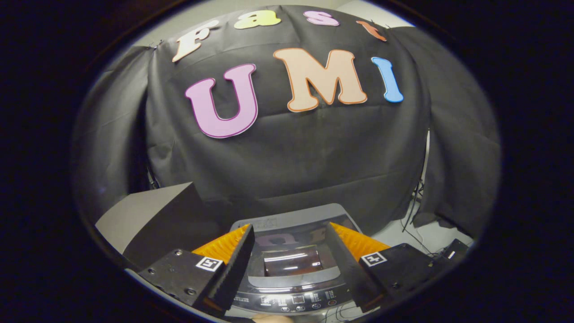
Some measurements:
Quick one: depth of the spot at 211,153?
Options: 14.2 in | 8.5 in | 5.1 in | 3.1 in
14.2 in

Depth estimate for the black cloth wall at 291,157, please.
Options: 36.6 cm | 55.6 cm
36.6 cm

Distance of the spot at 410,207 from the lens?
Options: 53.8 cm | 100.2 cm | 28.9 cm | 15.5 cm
53.8 cm

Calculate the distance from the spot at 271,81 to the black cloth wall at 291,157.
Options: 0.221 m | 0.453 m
0.221 m

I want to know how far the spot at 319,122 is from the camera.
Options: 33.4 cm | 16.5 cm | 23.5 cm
33.4 cm

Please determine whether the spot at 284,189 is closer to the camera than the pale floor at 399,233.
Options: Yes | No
Yes

